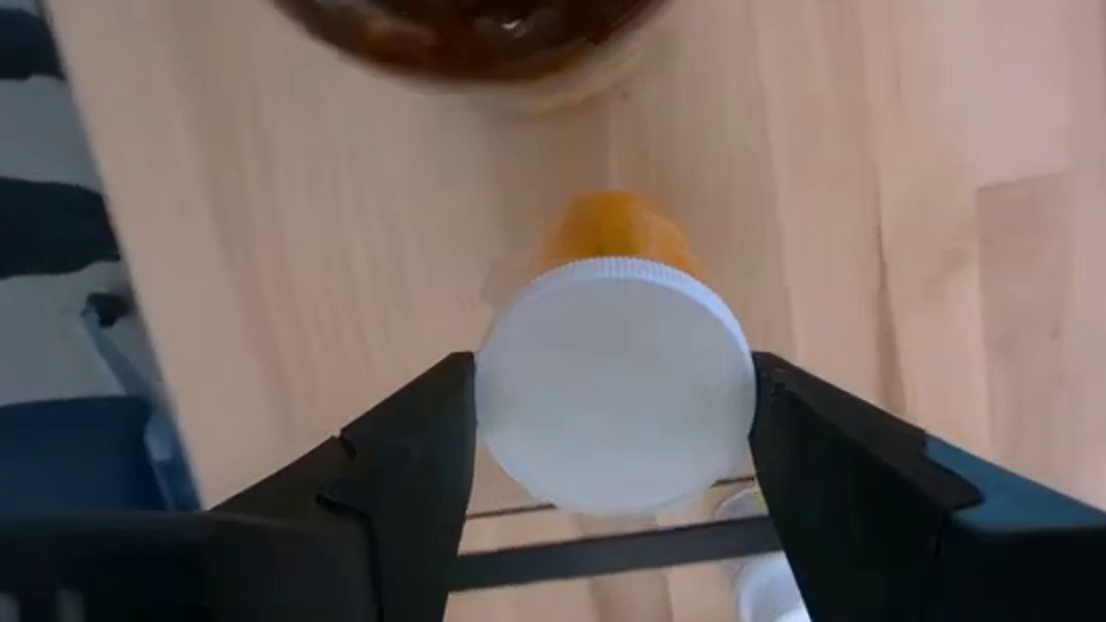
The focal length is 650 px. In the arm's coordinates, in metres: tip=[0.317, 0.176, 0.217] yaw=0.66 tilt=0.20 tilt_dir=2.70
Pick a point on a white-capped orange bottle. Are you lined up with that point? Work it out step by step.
White-capped orange bottle: pixel (613, 383)
Going straight down, the gripper lands at: (620, 376)
Gap right in the picture: about -0.002 m
Gap up in the picture: about 0.001 m
Picture right, in the arm's axes = (cos(yaw), sin(yaw)) = (cos(0.66), sin(0.66)) = (0.790, 0.613)
Picture up, in the arm's axes = (-sin(yaw), cos(yaw)) = (-0.613, 0.790)
Move = gap right * picture right + gap up * picture up = -0.002 * (0.790, 0.613) + 0.001 * (-0.613, 0.790) = (-0.002, 0.000) m
Goal = tip + move = (0.317, 0.176) + (-0.002, 0.000) = (0.315, 0.176) m
Distance to move = sqrt((-0.002)^2 + 0.000^2) = 0.002 m
Lined up (within 0.02 m)? 0.002 < 0.02, so yes
